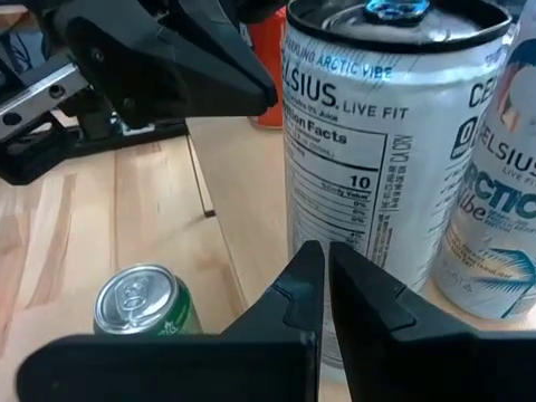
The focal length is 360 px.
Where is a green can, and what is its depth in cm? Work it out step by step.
Location: (145, 305)
Endpoints: (96, 299), (191, 299)
Size in pixels = 191 - 96 = 95 px
Real size ~ 6.0 cm
Depth = focal length * real size / size in pixels = 360 * 6.0 / 95 = 22.7 cm
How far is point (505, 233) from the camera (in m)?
0.156
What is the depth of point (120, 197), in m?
0.504
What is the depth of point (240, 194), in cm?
28.0
